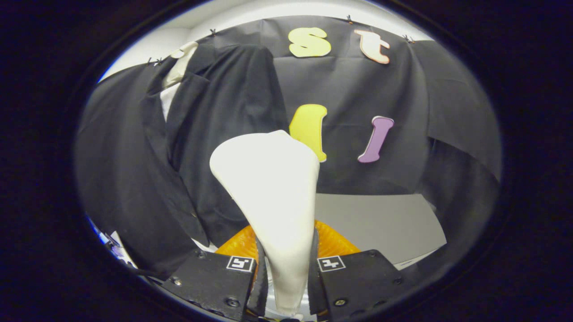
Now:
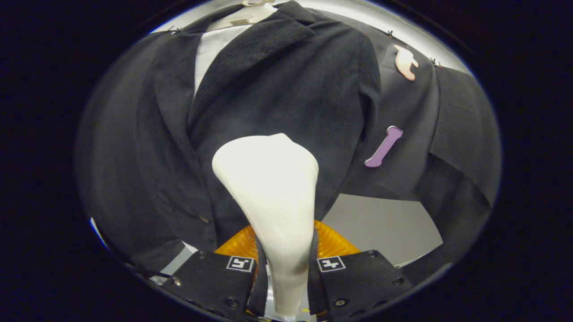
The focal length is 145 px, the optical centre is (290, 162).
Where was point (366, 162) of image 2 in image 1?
[359, 158]
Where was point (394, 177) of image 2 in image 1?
[397, 169]
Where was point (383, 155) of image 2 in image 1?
[379, 148]
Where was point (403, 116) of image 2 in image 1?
[388, 103]
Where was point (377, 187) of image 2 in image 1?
[381, 181]
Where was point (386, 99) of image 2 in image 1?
[363, 90]
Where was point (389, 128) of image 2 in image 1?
[374, 119]
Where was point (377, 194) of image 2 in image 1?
[383, 189]
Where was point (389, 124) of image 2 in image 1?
[374, 114]
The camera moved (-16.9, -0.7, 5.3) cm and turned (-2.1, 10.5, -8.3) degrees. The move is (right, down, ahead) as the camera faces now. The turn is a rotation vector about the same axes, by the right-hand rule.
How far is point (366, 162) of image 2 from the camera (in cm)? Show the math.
Match in image 1: (359, 158)
Lens distortion: too large to triangulate
Estimated depth ≈ 68.5 cm
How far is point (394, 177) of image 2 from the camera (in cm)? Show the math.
Match in image 1: (397, 169)
Lens distortion: too large to triangulate
Estimated depth ≈ 71.7 cm
